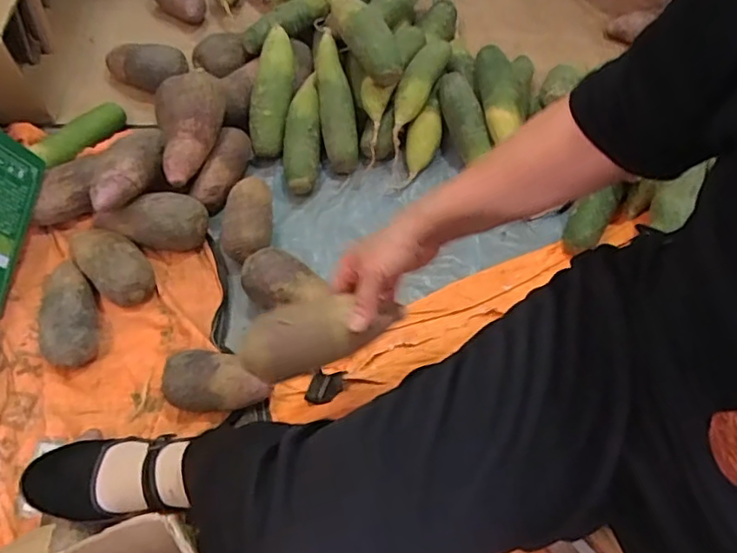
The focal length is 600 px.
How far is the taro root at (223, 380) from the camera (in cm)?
71.7
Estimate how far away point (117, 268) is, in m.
0.778
